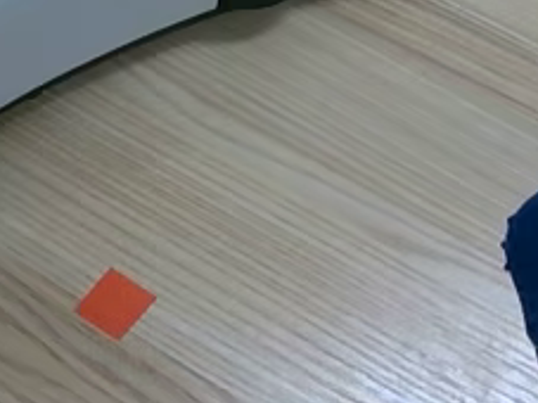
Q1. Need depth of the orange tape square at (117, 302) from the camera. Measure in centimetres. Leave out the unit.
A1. 30.6

